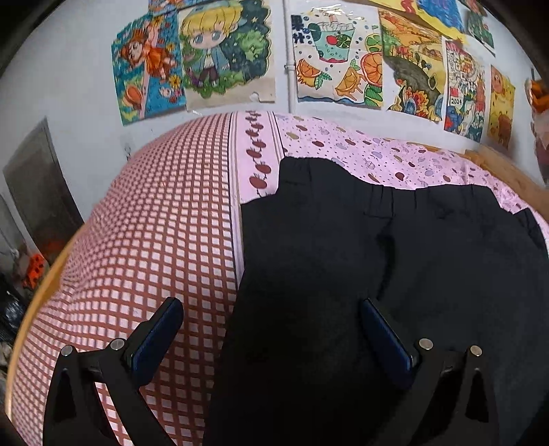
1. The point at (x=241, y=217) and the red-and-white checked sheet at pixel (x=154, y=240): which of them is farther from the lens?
point at (x=241, y=217)
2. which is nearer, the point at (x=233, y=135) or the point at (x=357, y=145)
point at (x=233, y=135)
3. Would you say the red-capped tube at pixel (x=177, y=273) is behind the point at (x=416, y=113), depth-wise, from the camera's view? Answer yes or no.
not visible
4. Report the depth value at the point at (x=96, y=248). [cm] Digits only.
13.2
